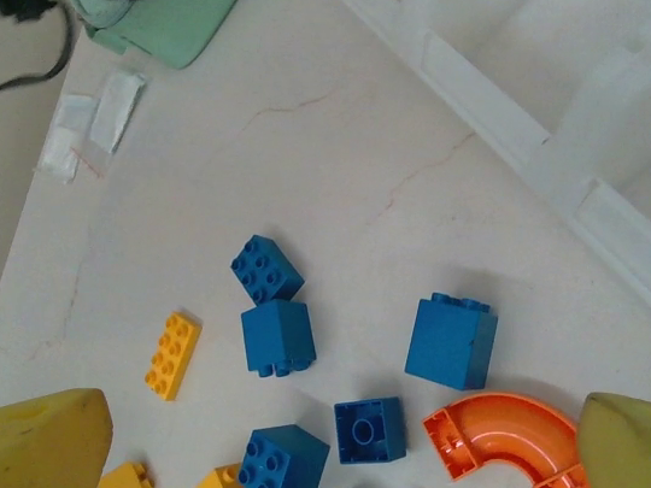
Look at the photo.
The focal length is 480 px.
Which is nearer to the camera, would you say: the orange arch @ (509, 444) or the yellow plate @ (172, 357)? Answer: orange arch
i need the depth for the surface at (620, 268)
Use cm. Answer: 19
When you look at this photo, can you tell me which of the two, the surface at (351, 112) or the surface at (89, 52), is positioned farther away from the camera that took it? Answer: surface at (89, 52)
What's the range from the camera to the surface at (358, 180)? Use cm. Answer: 32
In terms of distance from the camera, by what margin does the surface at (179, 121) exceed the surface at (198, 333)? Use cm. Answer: 8
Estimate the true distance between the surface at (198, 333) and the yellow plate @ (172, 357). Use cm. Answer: 3
